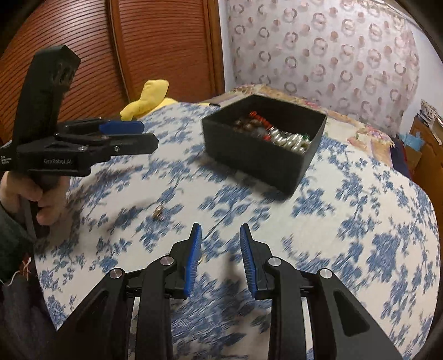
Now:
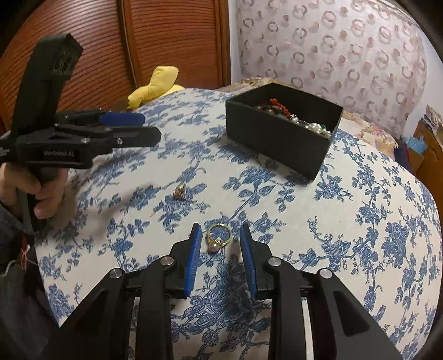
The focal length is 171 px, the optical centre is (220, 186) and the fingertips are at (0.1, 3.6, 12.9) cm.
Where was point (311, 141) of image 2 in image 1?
[285, 158]
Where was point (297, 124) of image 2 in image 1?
[272, 141]
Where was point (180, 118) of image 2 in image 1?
[164, 135]
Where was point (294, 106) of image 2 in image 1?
[274, 117]
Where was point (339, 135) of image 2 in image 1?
[326, 143]
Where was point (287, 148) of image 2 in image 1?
[263, 165]
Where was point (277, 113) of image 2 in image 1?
[256, 127]
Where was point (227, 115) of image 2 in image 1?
[204, 134]
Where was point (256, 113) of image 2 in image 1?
[230, 132]
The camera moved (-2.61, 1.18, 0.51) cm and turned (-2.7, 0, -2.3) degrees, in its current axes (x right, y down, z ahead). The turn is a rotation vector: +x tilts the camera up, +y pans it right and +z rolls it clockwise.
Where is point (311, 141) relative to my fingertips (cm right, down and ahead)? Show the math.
Match in image 1: (285, 158)
Lens distortion: too large to triangulate
Depth ≈ 14.3 cm
Right of the camera ≈ 8.8 cm
Down from the camera ≈ -4.4 cm
From the fingertips = (right, down, depth) - fingertips = (8.8, -4.4, 14.3) - (0.1, 3.6, 12.9) = (8.7, -8.0, 1.4) cm
Between the fingers? no
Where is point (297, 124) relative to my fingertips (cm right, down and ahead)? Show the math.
Match in image 1: (272, 141)
Lens distortion: too large to triangulate
Depth ≈ 14.4 cm
Right of the camera ≈ 7.4 cm
Down from the camera ≈ -6.0 cm
From the fingertips = (right, down, depth) - fingertips = (7.4, -6.0, 14.4) - (0.1, 3.6, 12.9) = (7.3, -9.6, 1.5) cm
Between the fingers? no
